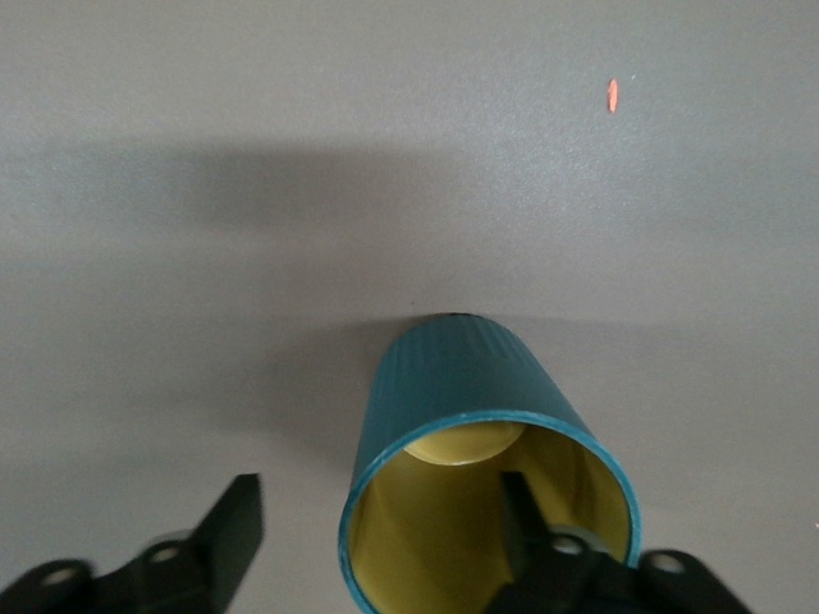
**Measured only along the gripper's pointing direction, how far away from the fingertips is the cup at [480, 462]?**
2.3 in

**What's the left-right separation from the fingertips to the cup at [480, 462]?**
Right: 1.7 in

